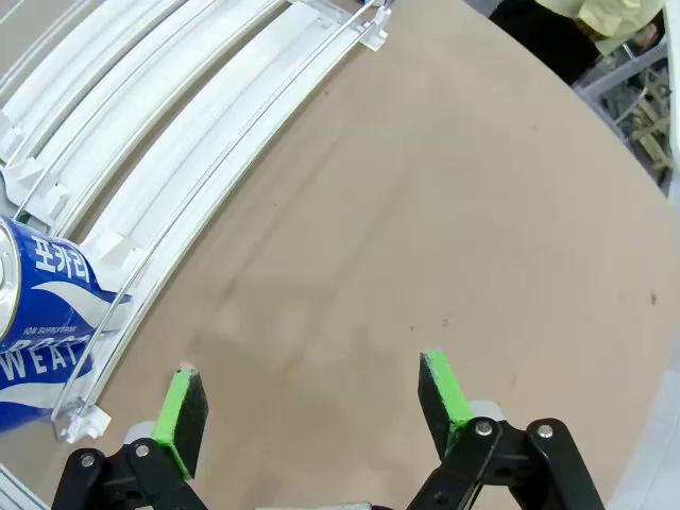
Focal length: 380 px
What's the camera's distance to the spot at (585, 323) in cm? Round it. Reply in plain English. 30 cm or so.
The spot at (464, 79) and the spot at (148, 372): which is further from the camera? Reply in plain English. Probably the spot at (464, 79).
Distance from camera to the spot at (264, 317): does it exceed 10 cm? True or false? true
How far from the camera would you say the spot at (336, 383) is in cm? Round it. Reply in plain English. Looks like 25 cm.
